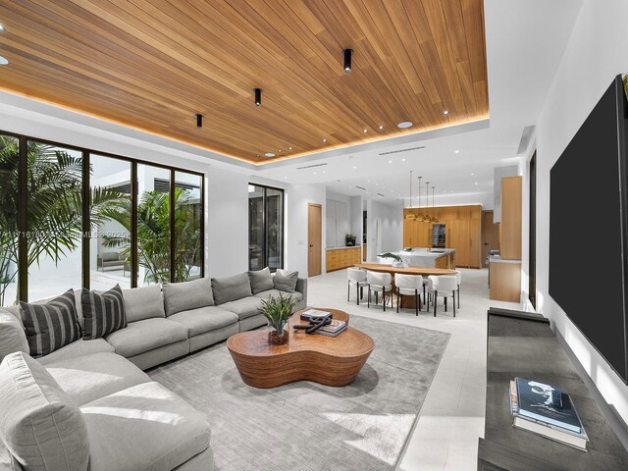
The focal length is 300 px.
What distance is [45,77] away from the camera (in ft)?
9.94

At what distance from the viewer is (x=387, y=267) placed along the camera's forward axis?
20.4 ft

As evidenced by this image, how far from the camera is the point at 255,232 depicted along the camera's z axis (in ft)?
26.5

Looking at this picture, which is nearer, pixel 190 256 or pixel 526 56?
pixel 526 56

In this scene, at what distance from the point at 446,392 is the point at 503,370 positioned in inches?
46.4

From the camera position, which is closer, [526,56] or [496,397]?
[496,397]

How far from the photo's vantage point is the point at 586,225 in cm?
133

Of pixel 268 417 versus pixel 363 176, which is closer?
pixel 268 417

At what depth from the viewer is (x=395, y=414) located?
2389 millimetres

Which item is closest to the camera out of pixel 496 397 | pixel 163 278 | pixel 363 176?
pixel 496 397

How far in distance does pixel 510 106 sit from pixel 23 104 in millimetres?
5581

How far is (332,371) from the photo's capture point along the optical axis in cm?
272

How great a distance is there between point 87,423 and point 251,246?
6.44 metres

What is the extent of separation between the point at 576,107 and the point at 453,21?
1055 millimetres

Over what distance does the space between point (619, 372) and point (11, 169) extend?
5.76 m

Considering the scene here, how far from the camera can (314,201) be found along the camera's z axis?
986 centimetres

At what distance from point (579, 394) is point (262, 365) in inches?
85.2

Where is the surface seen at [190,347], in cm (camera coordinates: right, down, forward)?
(-142, 129, 343)

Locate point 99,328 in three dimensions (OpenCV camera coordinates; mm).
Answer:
(-2127, 920, 2949)

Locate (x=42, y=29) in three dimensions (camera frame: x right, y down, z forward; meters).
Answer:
(-2.11, -1.60, 2.31)

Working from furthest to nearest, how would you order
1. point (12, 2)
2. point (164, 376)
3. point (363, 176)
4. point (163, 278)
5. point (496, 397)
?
1. point (363, 176)
2. point (163, 278)
3. point (164, 376)
4. point (12, 2)
5. point (496, 397)

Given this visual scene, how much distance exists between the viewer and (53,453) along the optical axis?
44.8 inches

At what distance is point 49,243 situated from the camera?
4.12m
